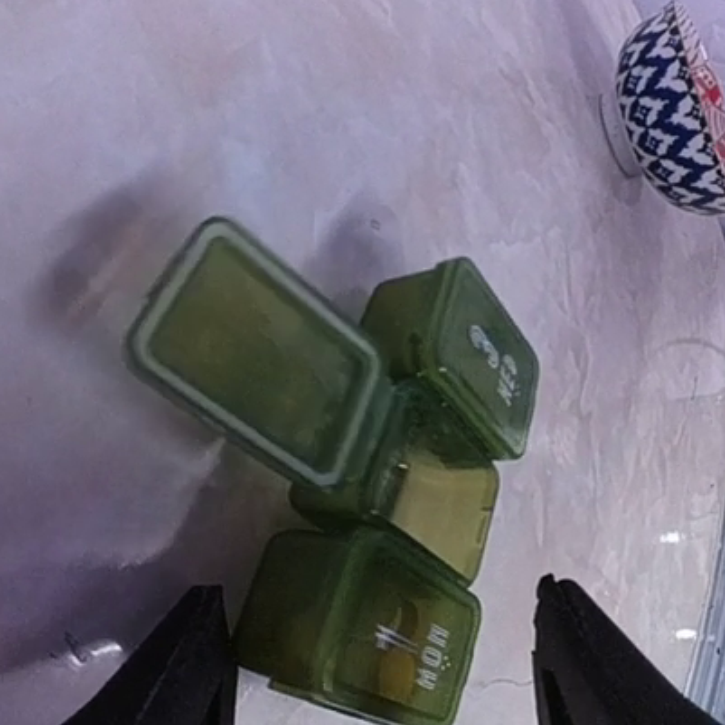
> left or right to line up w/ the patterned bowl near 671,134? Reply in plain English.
Compared with the jaws, the patterned bowl near 671,134 is off to the right.
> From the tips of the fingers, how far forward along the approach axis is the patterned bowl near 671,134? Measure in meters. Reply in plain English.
The approach depth from the fingertips to the patterned bowl near 671,134 is about 0.198 meters.
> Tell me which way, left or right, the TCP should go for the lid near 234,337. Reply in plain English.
With the gripper as reference, the lid near 234,337 sits to the left.
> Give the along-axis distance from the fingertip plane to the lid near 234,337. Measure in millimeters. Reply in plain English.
Moving straight along its axis, the tool tip reaches the level of the lid near 234,337 after 20 millimeters.
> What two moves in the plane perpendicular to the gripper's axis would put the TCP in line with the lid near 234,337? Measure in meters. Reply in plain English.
Aligning the claw with the lid near 234,337 in the tool frame takes 0.022 meters left and 0.040 meters up.
